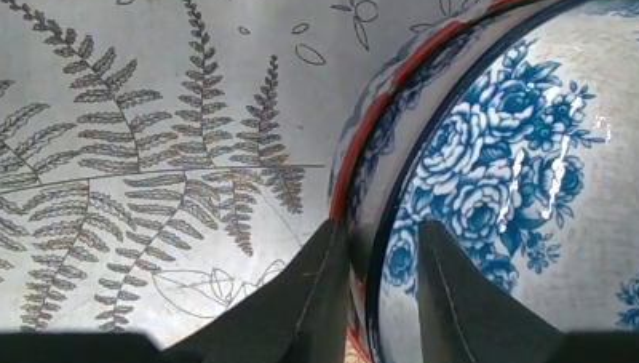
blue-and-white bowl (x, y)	(547, 162)
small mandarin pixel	Not in the image.
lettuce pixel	Not in frame.
